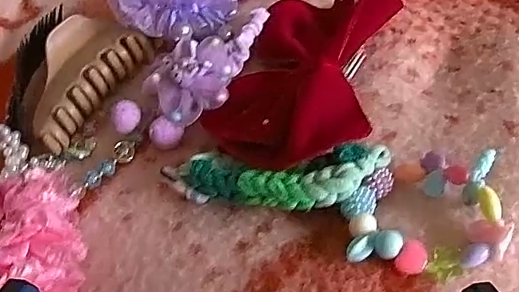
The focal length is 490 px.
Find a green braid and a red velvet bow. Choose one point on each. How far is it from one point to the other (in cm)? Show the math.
Green braid: at (326, 179), depth ≈ 17.3 cm
Red velvet bow: at (286, 114), depth ≈ 20.0 cm
Difference across the image ≈ 2.7 cm
Depth difference = 20.0 - 17.3 = 2.7 cm
Distance = √(difference across the image² + depth difference²) = √(2.7² + 2.7²) = 3.8 cm
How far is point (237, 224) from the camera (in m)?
0.190
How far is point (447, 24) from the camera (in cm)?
25.1
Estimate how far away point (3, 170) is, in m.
0.250
